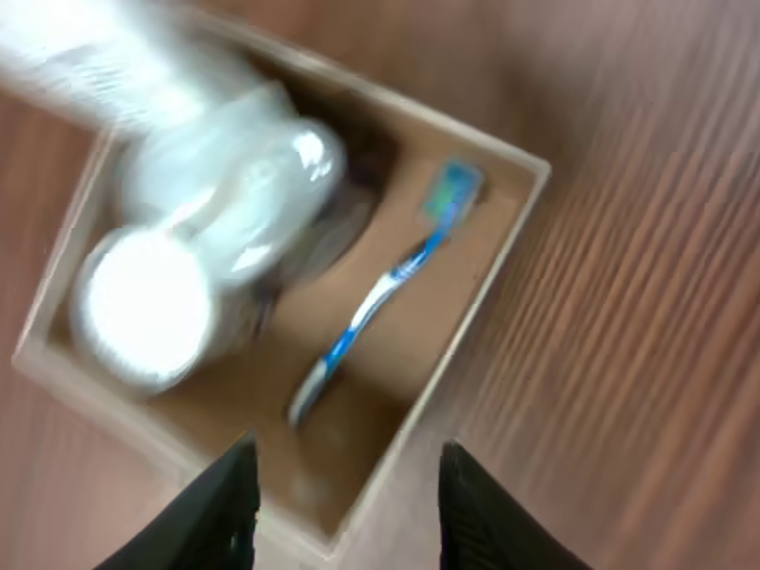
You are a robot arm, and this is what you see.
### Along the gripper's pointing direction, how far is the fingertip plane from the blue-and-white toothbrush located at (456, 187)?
21 centimetres

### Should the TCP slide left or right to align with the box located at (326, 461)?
left

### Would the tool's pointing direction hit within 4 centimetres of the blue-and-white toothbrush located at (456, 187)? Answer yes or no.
no

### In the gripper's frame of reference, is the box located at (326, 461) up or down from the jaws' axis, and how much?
17 centimetres down

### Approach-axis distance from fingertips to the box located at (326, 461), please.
17 centimetres

